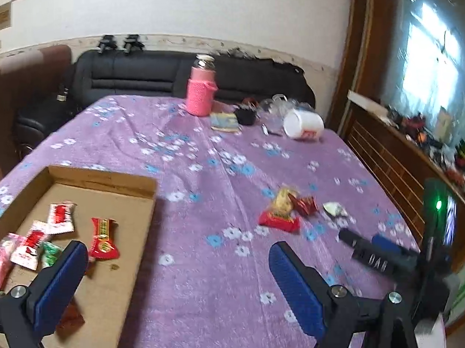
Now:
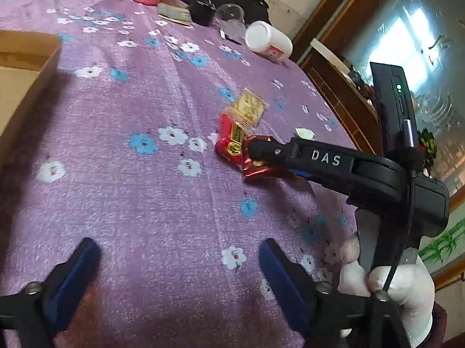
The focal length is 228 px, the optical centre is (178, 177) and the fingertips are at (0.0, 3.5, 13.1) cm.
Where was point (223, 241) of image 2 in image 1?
[261, 289]
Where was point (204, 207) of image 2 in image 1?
[250, 272]
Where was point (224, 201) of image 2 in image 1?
[263, 267]
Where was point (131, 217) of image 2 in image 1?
[209, 280]
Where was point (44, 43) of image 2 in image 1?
[148, 184]
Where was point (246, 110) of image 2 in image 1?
[282, 203]
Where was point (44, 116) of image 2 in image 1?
[156, 229]
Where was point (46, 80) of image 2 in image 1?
[153, 207]
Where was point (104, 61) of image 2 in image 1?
[184, 188]
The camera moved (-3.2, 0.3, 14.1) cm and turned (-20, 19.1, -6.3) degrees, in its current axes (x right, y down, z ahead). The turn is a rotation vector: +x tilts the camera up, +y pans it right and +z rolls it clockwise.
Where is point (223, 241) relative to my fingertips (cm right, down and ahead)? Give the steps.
Match in image 1: (261, 289)
Lens distortion: too large to triangulate
Estimated depth ≈ 15.8 cm
Right of the camera ≈ 3.3 cm
Down from the camera ≈ 4.6 cm
Offset = (right, down, depth) - fingertips = (3.3, 4.6, 15.8) - (0.0, 3.5, 13.1) = (3.3, 1.1, 2.7) cm
Between the fingers? no
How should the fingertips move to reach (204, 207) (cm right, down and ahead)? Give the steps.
Match in image 1: (250, 272)
Lens distortion: too large to triangulate
Estimated depth ≈ 16.8 cm
Right of the camera = (x - centre x) * depth / focal length = (204 - 178) * 16.8 / 228 = 1.9 cm
Down from the camera = (y - centre y) * depth / focal length = (207 - 177) * 16.8 / 228 = 2.2 cm
Offset = (right, down, depth) - fingertips = (1.9, 2.2, 16.8) - (0.0, 3.5, 13.1) = (1.9, -1.3, 3.7) cm
Between the fingers? no
